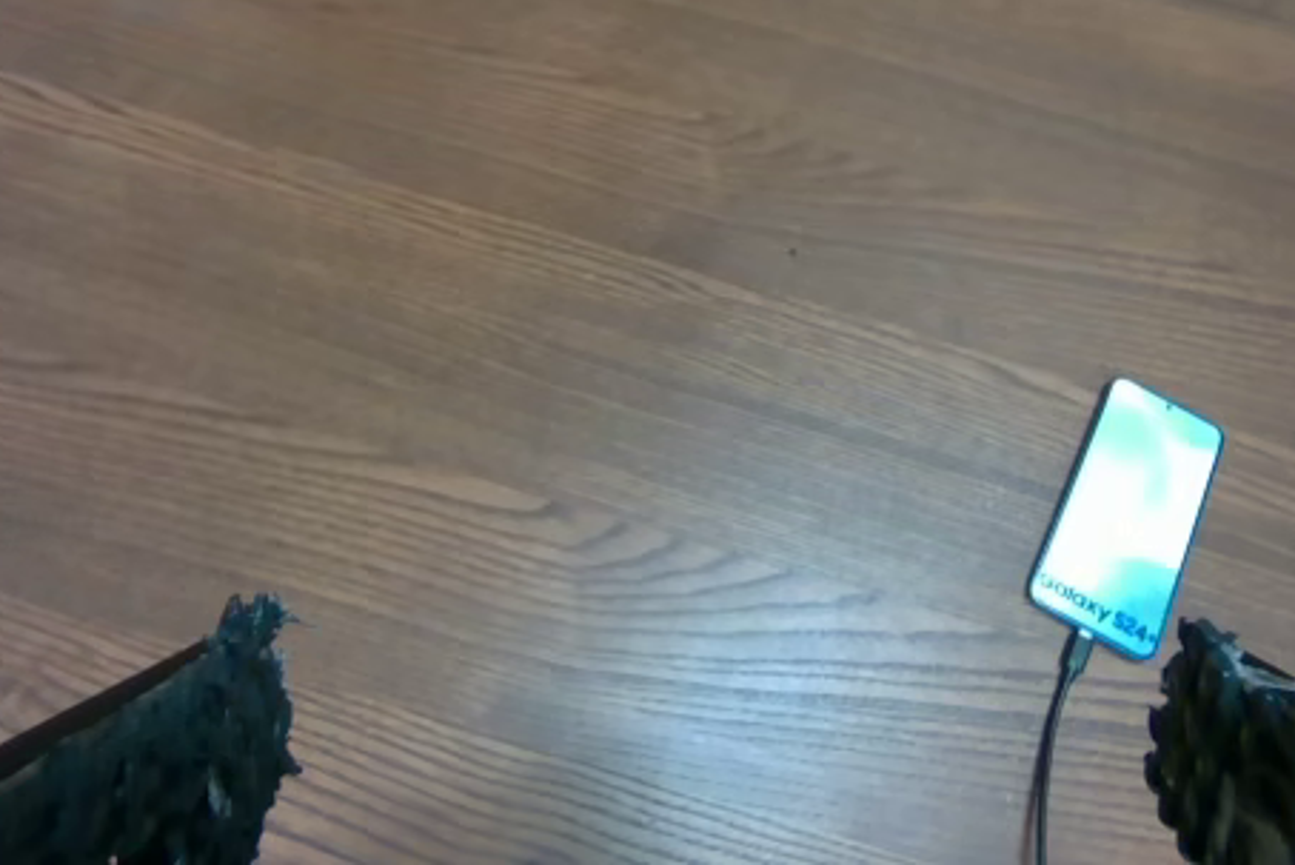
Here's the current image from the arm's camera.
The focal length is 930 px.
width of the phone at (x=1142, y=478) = 3 inches
